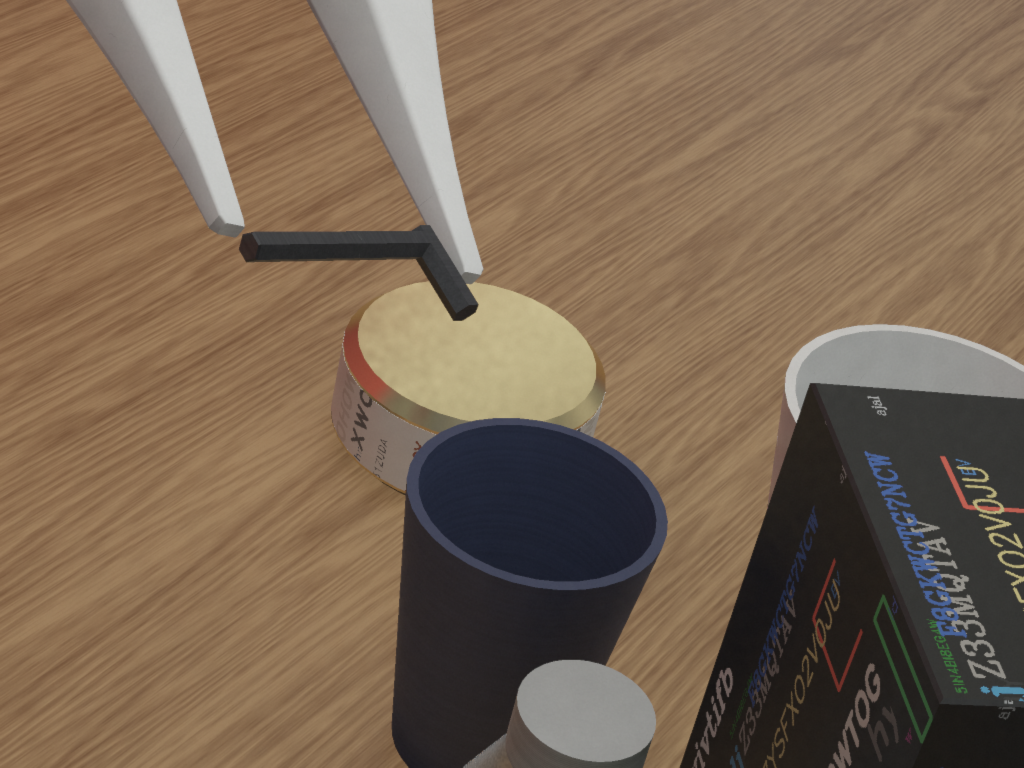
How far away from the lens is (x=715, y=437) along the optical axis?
750 millimetres

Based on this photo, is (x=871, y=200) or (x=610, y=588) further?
(x=871, y=200)

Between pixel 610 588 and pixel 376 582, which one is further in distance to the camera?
pixel 376 582

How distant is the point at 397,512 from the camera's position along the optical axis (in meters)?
0.685

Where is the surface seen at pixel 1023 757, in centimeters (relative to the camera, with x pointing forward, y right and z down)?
(42.1, 9.7, 7.1)

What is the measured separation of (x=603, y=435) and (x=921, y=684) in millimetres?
327

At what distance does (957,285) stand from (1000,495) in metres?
0.410

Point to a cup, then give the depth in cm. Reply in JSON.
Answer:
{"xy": [495, 616], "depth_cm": 54.6}

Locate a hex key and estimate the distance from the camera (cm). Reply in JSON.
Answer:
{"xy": [369, 248], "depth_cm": 42.8}

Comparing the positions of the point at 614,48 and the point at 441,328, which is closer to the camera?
the point at 441,328

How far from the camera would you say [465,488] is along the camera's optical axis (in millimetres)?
592

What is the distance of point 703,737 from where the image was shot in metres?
0.539

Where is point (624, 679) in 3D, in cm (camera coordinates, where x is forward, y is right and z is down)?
(47.7, 2.4, 6.4)

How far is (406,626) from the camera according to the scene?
574 millimetres

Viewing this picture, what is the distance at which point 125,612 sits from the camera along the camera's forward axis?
0.626m

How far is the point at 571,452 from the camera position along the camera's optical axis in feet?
1.939

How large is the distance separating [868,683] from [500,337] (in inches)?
11.37

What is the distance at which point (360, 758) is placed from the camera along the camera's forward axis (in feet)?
1.964

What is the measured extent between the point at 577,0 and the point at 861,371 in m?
0.392
